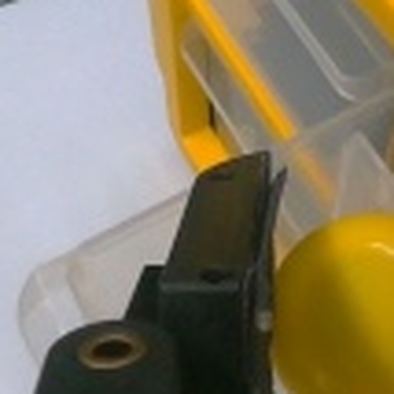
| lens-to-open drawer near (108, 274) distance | 15.9 centimeters |
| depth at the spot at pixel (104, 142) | 41.0 centimeters |
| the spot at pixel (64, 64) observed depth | 43.4 centimeters |
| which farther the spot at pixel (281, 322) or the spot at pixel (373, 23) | the spot at pixel (373, 23) |
